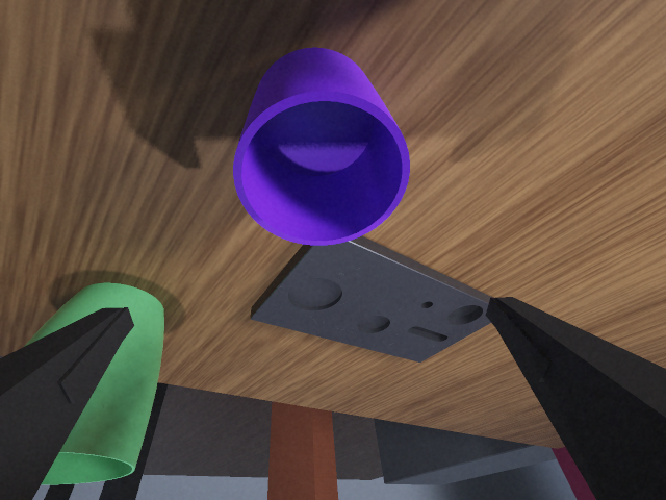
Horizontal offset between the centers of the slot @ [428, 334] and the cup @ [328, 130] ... 20 centimetres
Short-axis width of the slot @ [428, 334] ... 1 centimetre
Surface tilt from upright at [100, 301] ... 13 degrees
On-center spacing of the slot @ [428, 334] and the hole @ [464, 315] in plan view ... 3 centimetres
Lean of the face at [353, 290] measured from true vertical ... 90 degrees
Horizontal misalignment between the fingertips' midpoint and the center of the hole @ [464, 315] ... 17 centimetres
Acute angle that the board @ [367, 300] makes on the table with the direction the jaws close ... 33 degrees
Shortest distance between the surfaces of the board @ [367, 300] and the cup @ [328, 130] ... 3 centimetres
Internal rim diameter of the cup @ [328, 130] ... 5 centimetres
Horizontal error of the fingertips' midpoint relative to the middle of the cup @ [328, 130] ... 3 centimetres
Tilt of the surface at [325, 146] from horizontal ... 0 degrees
